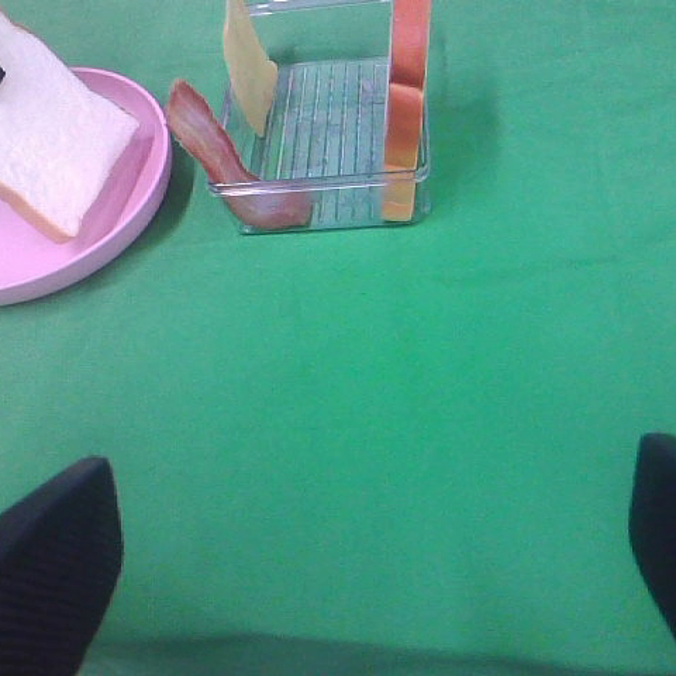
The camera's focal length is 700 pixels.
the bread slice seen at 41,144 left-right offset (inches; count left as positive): 7
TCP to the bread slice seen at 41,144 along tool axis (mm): 330
